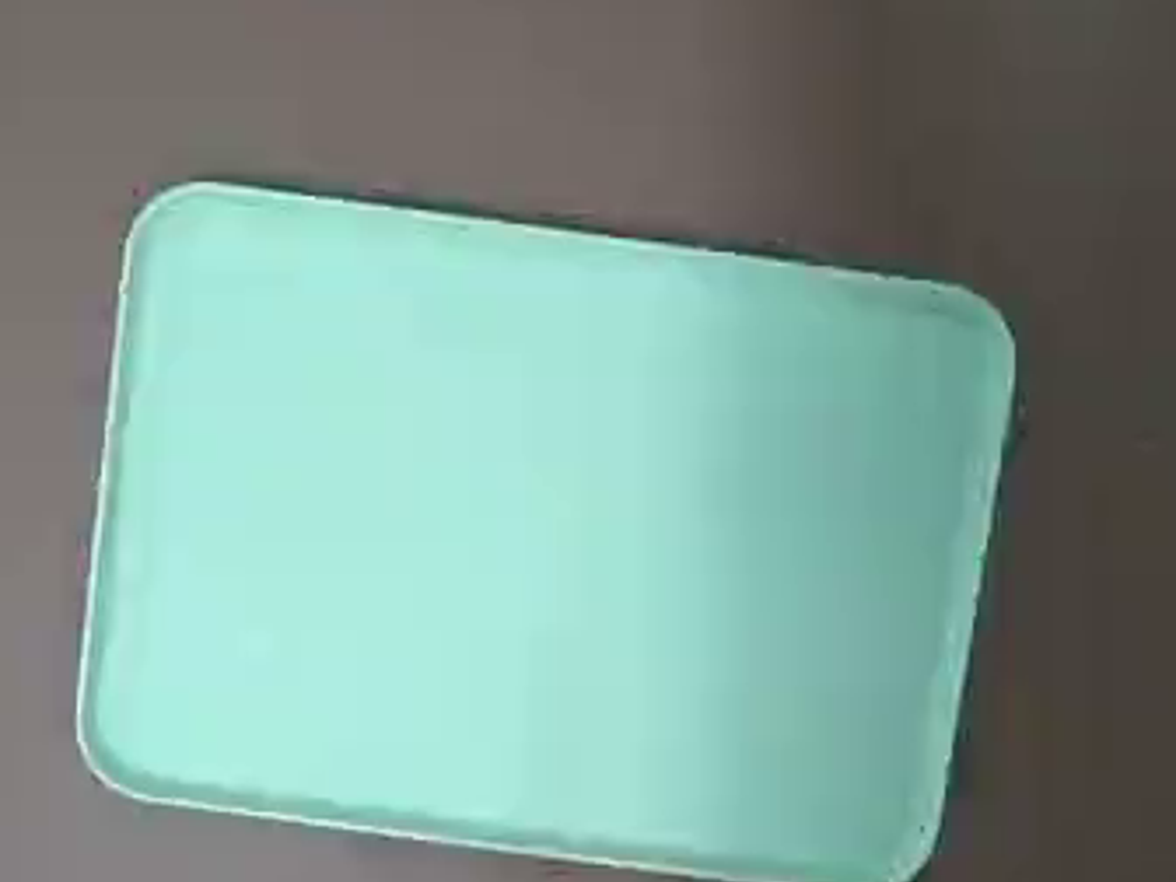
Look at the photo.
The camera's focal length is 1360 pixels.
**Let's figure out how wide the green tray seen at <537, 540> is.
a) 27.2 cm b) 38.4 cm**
a

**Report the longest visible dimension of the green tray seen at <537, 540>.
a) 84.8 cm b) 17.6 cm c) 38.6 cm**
c

